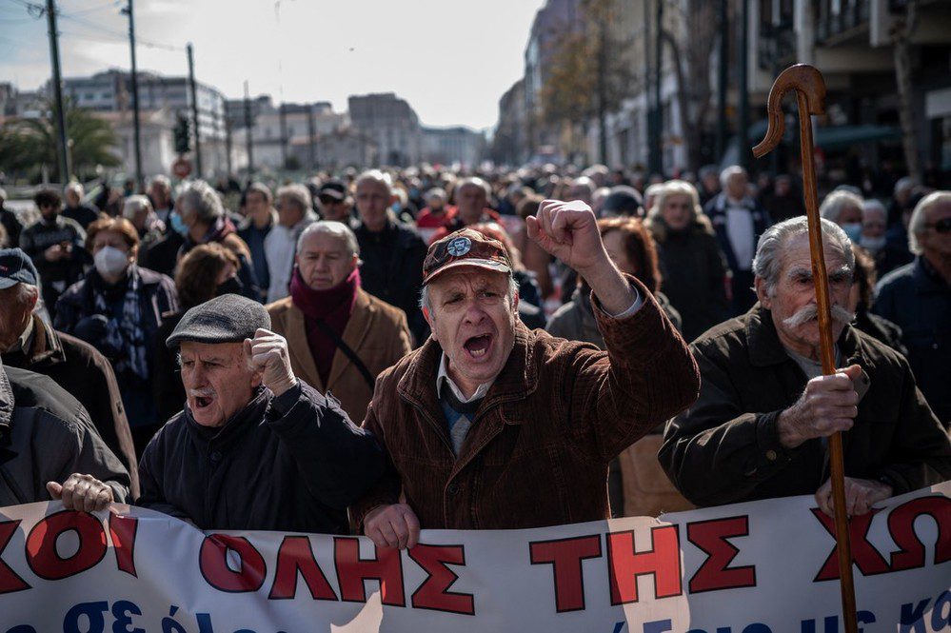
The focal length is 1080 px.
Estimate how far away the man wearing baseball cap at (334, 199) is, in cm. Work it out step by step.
Edge pixels: (333, 179), (333, 221)
True size ≈ 32.3 cm
Size in the image = 221 - 179 = 42 px
Distance = focal length · true size / size in the image = 1080 · 32.3 / 42 = 830.6 cm
